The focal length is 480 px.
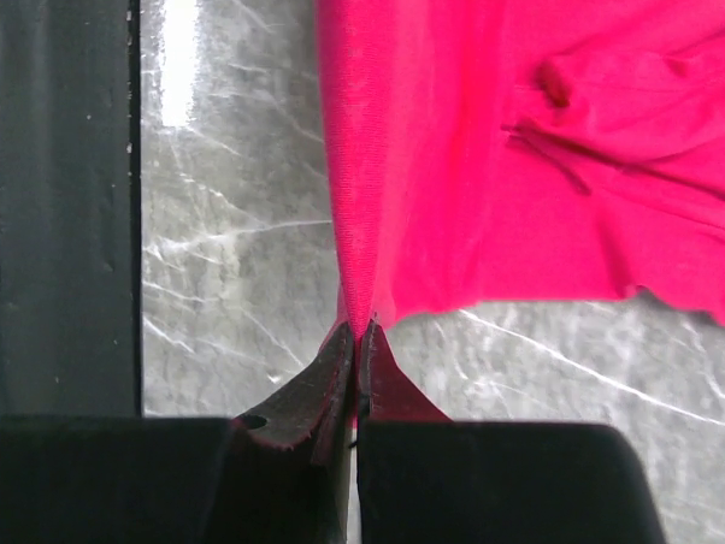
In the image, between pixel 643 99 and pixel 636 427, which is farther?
pixel 636 427

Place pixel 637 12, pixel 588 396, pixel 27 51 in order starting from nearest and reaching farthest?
pixel 27 51, pixel 637 12, pixel 588 396

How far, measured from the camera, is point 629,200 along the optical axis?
291 millimetres

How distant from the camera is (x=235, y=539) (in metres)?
0.04

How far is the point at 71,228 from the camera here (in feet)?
0.81

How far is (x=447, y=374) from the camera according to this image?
0.985ft

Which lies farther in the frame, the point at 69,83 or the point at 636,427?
the point at 636,427

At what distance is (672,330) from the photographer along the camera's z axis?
1.064 ft

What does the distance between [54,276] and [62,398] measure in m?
0.07

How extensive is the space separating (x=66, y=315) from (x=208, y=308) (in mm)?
73

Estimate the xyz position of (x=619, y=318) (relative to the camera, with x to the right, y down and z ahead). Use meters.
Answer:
(0.175, 0.032, 0.315)

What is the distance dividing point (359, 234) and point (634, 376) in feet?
0.94

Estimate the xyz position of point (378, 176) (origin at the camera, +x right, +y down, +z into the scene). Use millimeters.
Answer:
(5, -26, 131)

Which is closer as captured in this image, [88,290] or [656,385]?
[88,290]

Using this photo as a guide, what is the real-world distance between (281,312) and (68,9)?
18.3cm

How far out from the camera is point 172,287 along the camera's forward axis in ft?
0.86

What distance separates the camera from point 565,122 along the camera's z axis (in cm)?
25.7

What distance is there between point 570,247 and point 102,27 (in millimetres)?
284

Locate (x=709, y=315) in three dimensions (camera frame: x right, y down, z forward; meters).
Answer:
(0.248, 0.031, 0.327)

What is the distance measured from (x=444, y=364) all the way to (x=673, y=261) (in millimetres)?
164

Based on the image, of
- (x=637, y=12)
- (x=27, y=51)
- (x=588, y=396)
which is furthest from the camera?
(x=588, y=396)

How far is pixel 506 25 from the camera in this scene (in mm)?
253

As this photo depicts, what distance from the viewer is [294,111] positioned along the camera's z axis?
10.20 inches
